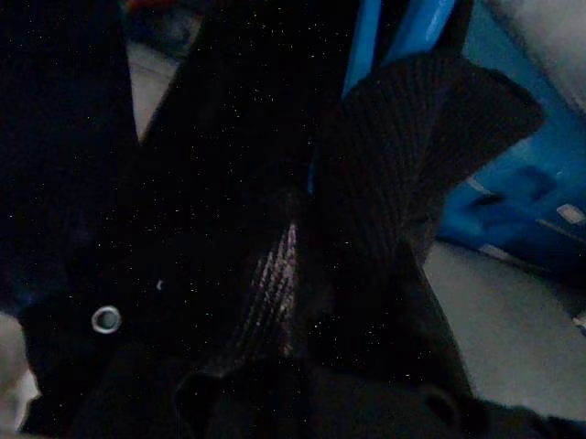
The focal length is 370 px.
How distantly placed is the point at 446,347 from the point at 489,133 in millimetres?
40

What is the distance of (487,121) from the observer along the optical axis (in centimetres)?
6.8

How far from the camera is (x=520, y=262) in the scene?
1.412 ft

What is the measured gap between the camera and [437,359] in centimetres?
6.0

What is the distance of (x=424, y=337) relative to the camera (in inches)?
2.40

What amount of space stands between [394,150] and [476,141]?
0.79 inches

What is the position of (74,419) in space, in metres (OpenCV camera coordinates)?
(-0.037, 0.035, 0.062)

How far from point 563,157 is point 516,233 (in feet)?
0.283

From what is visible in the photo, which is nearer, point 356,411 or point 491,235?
point 356,411

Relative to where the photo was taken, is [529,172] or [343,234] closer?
[343,234]

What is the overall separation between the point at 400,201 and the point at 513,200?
0.363 meters

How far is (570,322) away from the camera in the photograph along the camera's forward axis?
1.427 ft

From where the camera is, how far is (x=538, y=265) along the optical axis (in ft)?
1.409

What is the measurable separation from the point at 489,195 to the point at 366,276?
1.163ft

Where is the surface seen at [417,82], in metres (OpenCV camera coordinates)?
(0.021, -0.022, 0.061)

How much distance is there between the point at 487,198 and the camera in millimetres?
369

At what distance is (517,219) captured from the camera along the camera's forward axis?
37.8 centimetres

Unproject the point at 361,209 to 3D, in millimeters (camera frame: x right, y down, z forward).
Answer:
(11, -1, 61)

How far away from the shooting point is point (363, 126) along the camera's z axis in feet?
0.202

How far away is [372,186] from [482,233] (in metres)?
0.390

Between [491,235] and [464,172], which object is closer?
[464,172]
